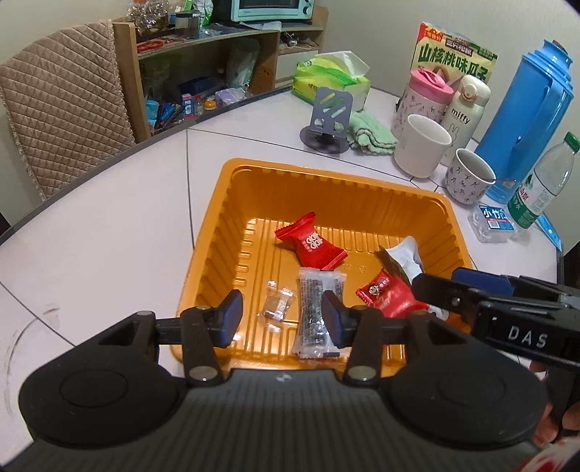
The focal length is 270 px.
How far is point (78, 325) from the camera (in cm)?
21.2
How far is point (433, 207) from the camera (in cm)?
29.5
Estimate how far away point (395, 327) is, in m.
0.090
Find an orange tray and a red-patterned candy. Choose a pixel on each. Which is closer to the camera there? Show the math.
Orange tray: pixel (256, 197), depth ≈ 30.6 cm
Red-patterned candy: pixel (315, 251), depth ≈ 27.4 cm
Compare the depths: 27.4 < 30.6
Closer to the camera: red-patterned candy
